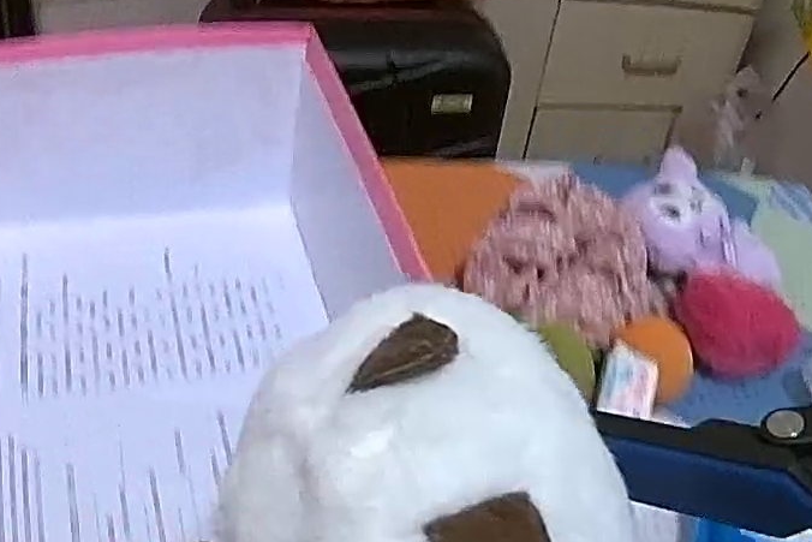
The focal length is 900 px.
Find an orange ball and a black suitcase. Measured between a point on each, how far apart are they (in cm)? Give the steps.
Orange ball: at (660, 338), depth ~ 40.6 cm
Black suitcase: at (427, 72), depth ~ 94.8 cm
Gap in the image plane ~ 35.5 cm
Depth gap = 94.8 - 40.6 = 54.2 cm
Distance = sqrt(gap in the image plane**2 + depth gap**2) = sqrt(35.5**2 + 54.2**2) = 64.8 cm
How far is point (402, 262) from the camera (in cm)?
31.5
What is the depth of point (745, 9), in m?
1.260
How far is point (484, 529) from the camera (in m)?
0.136
